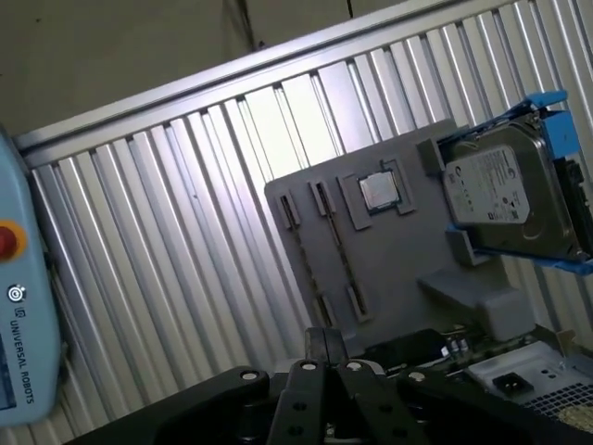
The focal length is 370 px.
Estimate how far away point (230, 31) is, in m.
1.04
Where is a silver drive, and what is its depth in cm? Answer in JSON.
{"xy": [495, 190], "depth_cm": 28.5}
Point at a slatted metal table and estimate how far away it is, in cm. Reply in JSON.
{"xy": [186, 233], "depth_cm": 37.3}
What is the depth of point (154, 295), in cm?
37.3
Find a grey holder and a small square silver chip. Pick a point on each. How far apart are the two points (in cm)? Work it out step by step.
Grey holder: pixel (398, 263), depth ≈ 37.3 cm
Small square silver chip: pixel (377, 190), depth ≈ 35.8 cm
Offset across the image ≈ 7.7 cm
Depth offset = 37.3 - 35.8 = 1.5 cm
Total distance = sqrt(offset across the image^2 + depth offset^2) = sqrt(7.7^2 + 1.5^2) = 7.8 cm
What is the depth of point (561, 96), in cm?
21.2
